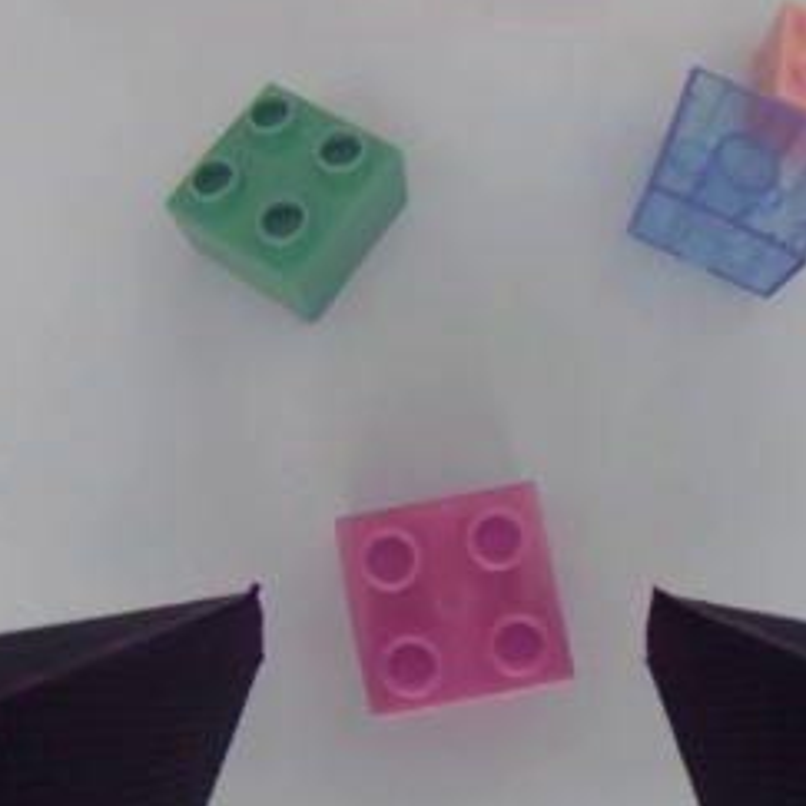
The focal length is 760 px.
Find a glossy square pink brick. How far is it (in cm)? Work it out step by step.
Pixel: (446, 565)
Opposite edges: (354, 619), (553, 579)
Span in pixels = sqrt((553 - 354)^2 + (619 - 579)^2) = 203 px
Actual span: about 3.1 cm
Depth = focal length * actual span / span in pixels = 760 * 3.1 / 203 = 11.6 cm
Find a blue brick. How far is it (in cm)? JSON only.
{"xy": [734, 200], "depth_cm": 12.3}
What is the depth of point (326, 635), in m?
0.127
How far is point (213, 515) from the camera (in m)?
0.131
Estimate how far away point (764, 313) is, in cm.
14.2
